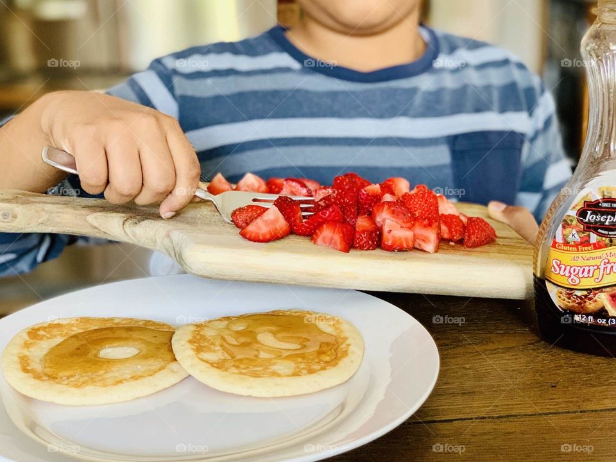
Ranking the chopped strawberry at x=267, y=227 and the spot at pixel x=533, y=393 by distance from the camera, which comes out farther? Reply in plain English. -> The chopped strawberry at x=267, y=227 is further.
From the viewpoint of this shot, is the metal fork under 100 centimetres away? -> yes
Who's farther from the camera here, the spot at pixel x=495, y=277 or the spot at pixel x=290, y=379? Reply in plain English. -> The spot at pixel x=495, y=277, it's more distant.
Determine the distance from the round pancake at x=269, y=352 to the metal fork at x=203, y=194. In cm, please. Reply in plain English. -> I'd say 15.1 centimetres.
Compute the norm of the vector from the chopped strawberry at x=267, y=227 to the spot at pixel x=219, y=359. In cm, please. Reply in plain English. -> I'd say 10.2 centimetres.
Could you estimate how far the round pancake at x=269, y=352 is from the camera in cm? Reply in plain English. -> Estimated at 50.3 centimetres.
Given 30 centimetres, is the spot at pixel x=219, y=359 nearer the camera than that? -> no
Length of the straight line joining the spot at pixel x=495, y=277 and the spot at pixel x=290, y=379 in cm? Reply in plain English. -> It's about 15.0 centimetres.
